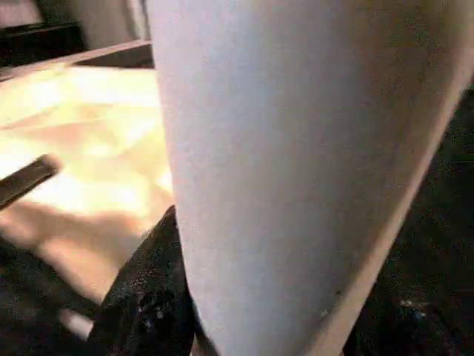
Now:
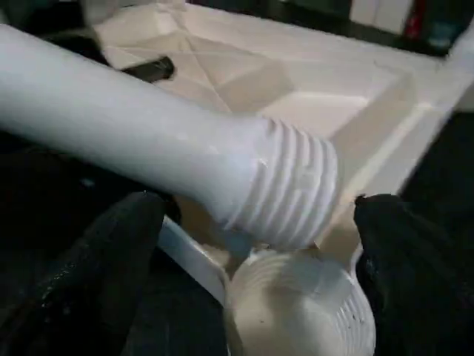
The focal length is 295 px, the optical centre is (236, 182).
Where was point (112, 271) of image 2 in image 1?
on the gripper
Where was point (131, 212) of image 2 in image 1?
on the gripper
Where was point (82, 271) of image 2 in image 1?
on the gripper
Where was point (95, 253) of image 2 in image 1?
on the gripper
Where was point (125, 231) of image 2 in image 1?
on the gripper
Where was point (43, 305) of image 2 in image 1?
on the gripper
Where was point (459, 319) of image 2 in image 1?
on the gripper
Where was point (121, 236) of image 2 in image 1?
on the gripper
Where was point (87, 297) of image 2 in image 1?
on the gripper
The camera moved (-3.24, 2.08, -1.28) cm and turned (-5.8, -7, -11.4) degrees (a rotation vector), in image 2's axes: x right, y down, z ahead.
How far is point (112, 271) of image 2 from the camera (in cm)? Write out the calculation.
In image 1: it moves with the camera, so can't triangulate
Depth by eye ≈ 7.0 cm
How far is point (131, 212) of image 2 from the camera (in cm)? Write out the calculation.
In image 1: it moves with the camera, so can't triangulate
Depth by eye ≈ 7.9 cm
